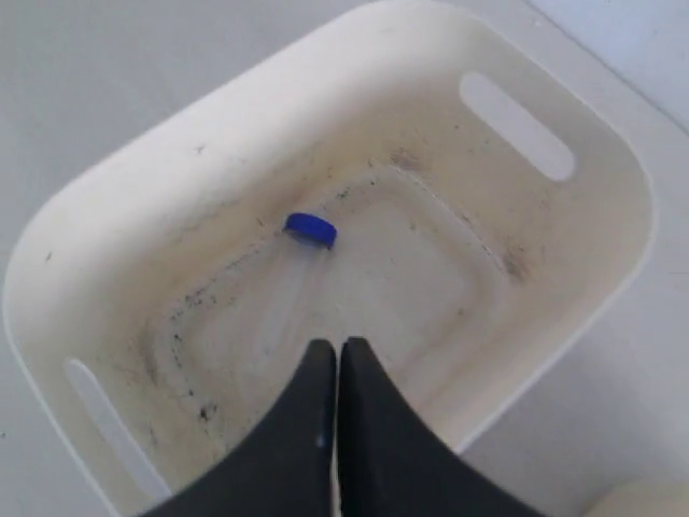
Prompt: Give me the range from the camera to the surface at 128,367. (in centimeters) Answer in JSON.
Response: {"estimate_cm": 29.3}

Prompt: distance from camera to the surface at 480,224? (in centimeters) Answer in JSON.
Response: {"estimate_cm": 35.7}

Prompt: How far does the camera sit from the surface at 136,63? (in centimeters) Answer in JSON.
Response: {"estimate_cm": 41.4}

Prompt: Which one's further back, the surface at 538,183 or the surface at 293,313? Answer in JSON.
Response: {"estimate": "surface at 293,313"}

